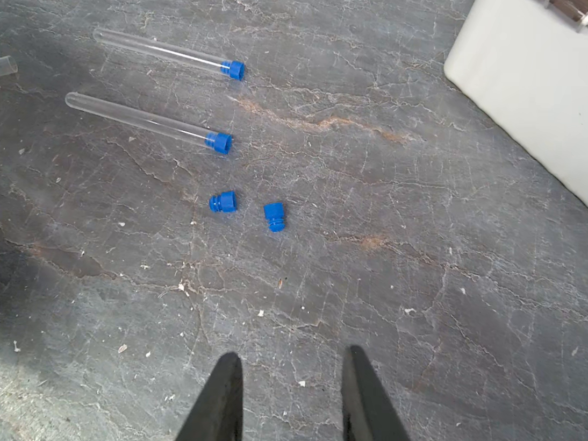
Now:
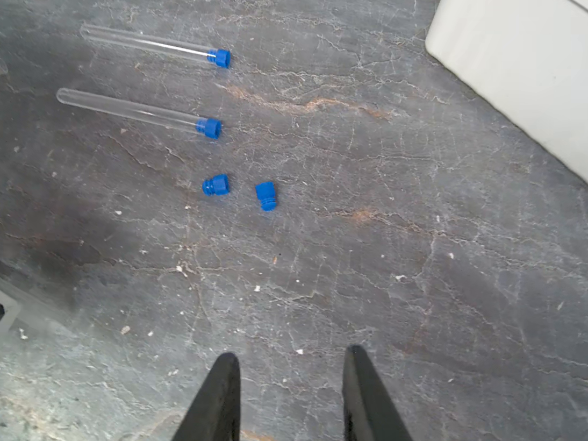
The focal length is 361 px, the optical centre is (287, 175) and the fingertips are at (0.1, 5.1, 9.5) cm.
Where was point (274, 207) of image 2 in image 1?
[282, 228]
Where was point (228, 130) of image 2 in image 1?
[239, 145]
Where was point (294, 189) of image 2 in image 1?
[303, 211]
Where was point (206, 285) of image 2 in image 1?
[208, 306]
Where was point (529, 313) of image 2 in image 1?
[542, 357]
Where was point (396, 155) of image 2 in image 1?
[409, 182]
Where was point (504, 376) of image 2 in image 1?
[515, 423]
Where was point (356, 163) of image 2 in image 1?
[368, 187]
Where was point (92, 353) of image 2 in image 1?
[87, 371]
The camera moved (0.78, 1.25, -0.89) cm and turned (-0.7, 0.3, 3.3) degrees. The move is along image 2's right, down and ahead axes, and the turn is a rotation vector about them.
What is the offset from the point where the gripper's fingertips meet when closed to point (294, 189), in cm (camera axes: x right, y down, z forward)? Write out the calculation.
Match in image 1: (303, 211)
Lens distortion: small, but non-square pixels can throw off triangulation
Depth ~ 31.9 cm
Right of the camera = (x - centre x) * depth / focal length = (294 - 287) * 31.9 / 361 = 0.6 cm
Down from the camera = (y - centre y) * depth / focal length = (189 - 175) * 31.9 / 361 = 1.2 cm
Offset = (right, down, depth) - fingertips = (0.6, 1.2, 31.9) - (0.1, 5.1, 9.5) = (0.5, -3.9, 22.4) cm
Between the fingers? no
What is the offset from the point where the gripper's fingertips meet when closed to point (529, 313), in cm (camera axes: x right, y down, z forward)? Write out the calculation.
Match in image 1: (542, 357)
Lens distortion: small, but non-square pixels can throw off triangulation
Depth ~ 28.1 cm
Right of the camera ~ 18.8 cm
Down from the camera ~ 10.0 cm
Offset = (right, down, depth) - fingertips = (18.8, 10.0, 28.1) - (0.1, 5.1, 9.5) = (18.7, 4.9, 18.6) cm
Between the fingers? no
